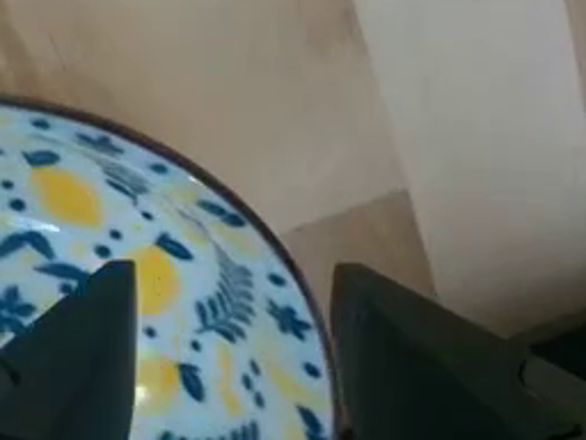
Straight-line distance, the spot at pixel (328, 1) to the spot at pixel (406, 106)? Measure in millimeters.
I get 30 millimeters.
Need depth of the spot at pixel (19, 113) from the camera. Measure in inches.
Roughly 3.8 inches from the viewpoint.
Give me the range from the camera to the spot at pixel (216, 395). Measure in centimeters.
15.1 centimeters, roughly.
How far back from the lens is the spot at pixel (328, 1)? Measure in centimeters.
I'd say 15.5 centimeters.
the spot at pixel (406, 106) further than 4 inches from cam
Yes.
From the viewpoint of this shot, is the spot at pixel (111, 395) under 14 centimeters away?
Yes.
